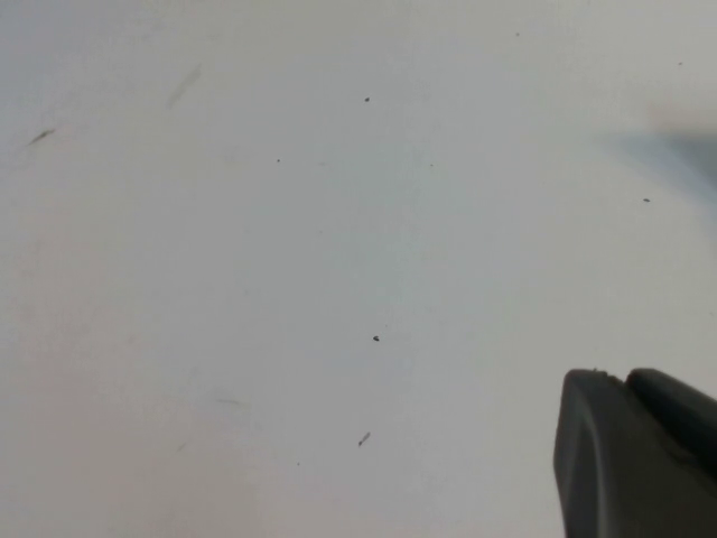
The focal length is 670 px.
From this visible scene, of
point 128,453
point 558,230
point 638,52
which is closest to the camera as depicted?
point 128,453

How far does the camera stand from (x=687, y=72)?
0.467 m

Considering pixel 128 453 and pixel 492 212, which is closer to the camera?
pixel 128 453

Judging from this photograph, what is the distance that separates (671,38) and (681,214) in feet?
0.672

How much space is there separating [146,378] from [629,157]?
0.983 ft

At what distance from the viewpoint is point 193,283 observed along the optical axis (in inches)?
14.20

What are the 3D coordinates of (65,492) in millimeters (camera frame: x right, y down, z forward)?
(-119, 89, 282)

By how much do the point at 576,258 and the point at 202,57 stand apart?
13.33 inches

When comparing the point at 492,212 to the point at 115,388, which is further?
the point at 492,212

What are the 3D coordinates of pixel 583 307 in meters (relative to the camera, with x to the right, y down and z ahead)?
(0.110, 0.014, 0.326)

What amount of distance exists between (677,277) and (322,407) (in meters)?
0.185

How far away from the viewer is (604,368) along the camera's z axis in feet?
0.983

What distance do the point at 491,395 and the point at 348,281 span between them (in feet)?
0.321

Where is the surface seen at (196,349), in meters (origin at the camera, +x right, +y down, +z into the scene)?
(-0.077, 0.035, 0.330)

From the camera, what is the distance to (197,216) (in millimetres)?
397

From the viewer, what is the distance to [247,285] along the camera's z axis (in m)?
0.357

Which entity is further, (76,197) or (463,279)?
(76,197)

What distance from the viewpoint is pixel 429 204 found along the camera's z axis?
39.0 cm

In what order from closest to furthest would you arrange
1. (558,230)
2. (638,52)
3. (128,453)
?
(128,453)
(558,230)
(638,52)

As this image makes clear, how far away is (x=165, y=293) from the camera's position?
0.357m

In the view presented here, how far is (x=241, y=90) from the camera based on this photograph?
0.496 meters

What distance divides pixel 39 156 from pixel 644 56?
16.67 inches

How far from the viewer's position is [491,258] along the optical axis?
356 mm
